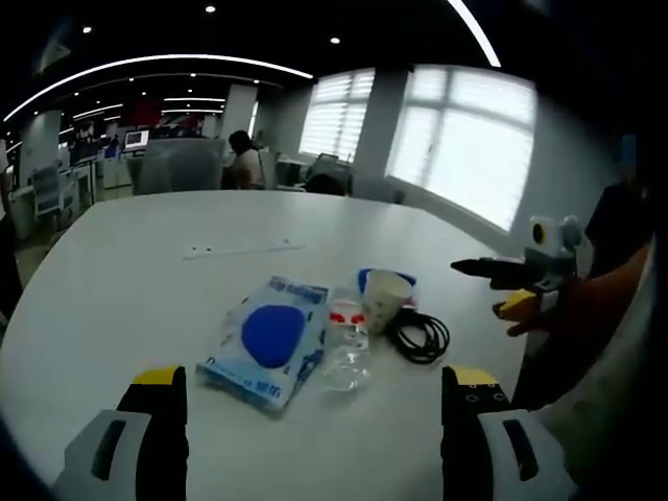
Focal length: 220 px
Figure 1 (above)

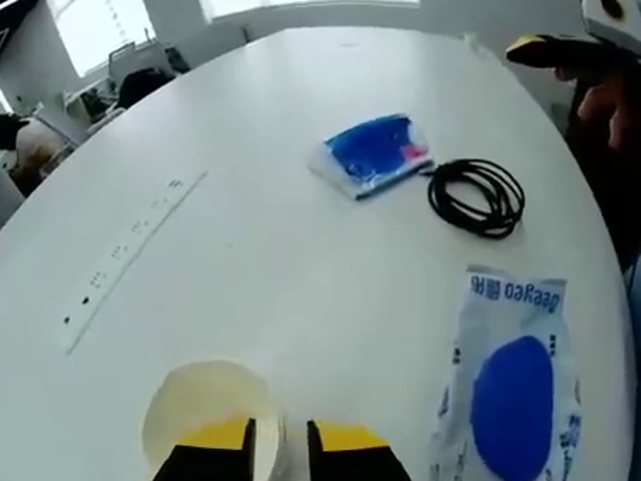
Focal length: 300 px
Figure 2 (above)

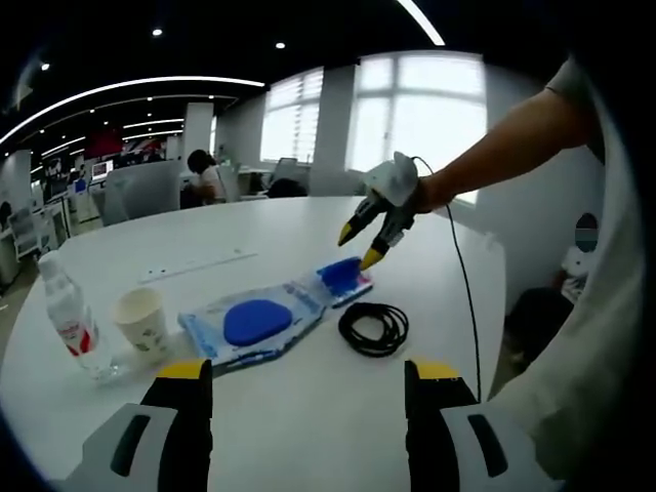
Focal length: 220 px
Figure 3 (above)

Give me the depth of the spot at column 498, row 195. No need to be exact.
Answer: Roughly 1.42 m.
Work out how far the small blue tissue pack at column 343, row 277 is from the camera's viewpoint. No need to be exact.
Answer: Roughly 0.43 m.
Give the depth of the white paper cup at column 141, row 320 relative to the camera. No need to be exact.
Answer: Roughly 0.17 m.
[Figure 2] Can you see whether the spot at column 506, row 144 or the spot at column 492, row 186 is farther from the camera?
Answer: The spot at column 506, row 144.
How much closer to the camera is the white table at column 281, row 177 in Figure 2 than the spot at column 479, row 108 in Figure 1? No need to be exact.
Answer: 1.13 m.
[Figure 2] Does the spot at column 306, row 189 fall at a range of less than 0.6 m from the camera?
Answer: Yes.
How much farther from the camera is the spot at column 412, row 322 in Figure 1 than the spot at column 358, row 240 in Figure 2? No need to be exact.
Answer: 0.09 m.
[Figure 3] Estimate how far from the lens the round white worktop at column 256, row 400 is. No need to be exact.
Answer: Roughly 0.20 m.
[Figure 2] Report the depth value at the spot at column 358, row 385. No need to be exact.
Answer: Roughly 0.19 m.
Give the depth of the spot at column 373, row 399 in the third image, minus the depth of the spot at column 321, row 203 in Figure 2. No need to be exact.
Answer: -0.10 m.
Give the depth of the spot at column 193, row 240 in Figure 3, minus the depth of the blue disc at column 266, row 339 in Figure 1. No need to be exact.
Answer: 0.29 m.
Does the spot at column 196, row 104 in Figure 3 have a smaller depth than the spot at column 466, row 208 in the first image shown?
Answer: No.
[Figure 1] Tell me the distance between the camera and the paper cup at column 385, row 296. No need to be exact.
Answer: Roughly 0.31 m.
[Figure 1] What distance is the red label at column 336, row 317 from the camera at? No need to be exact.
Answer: Roughly 0.28 m.
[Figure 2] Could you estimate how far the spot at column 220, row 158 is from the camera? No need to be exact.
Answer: Roughly 0.42 m.
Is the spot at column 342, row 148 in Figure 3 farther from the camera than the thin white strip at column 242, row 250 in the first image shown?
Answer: Yes.
